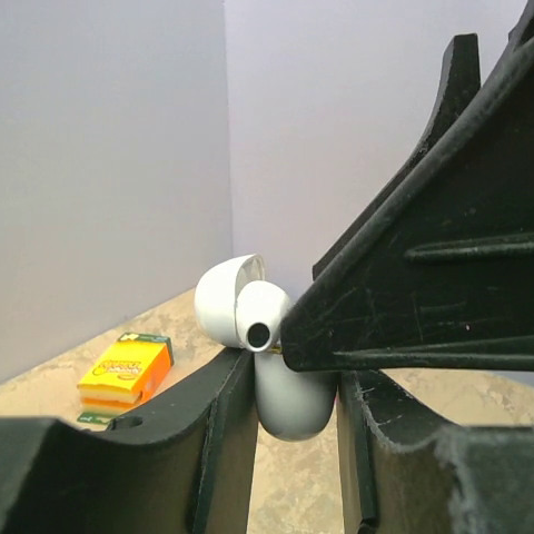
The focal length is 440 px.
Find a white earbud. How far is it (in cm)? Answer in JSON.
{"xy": [240, 308], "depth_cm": 10.4}
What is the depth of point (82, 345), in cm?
66.9
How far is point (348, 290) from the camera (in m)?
0.093
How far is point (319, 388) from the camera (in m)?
0.108
